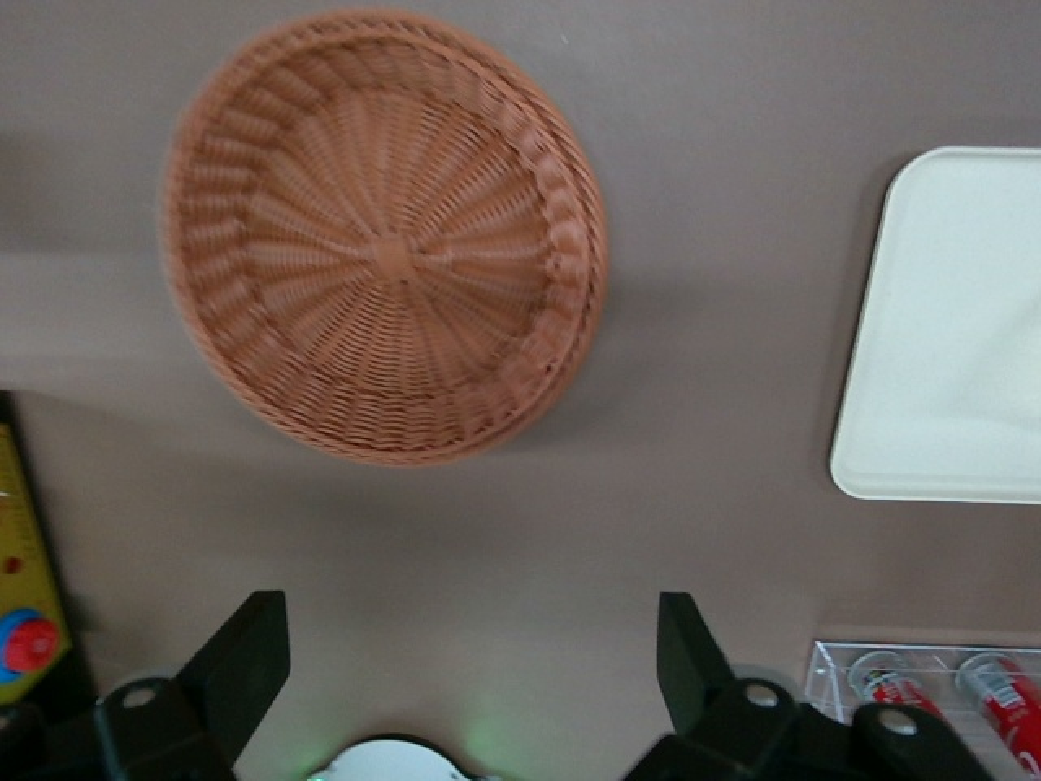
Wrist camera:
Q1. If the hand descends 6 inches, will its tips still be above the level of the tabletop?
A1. Yes

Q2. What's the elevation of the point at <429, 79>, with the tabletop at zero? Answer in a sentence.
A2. Its height is 1 inch.

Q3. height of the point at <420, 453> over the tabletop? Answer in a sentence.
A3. It's 2 inches up.

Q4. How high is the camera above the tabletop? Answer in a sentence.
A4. It's 18 inches up.

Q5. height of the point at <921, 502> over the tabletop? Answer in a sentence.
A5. It's 0 inches up.

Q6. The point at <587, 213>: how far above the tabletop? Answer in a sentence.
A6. It's 2 inches up.

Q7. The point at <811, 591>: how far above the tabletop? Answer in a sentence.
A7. Its height is 0 inches.

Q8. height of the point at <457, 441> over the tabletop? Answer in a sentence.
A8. It's 2 inches up.

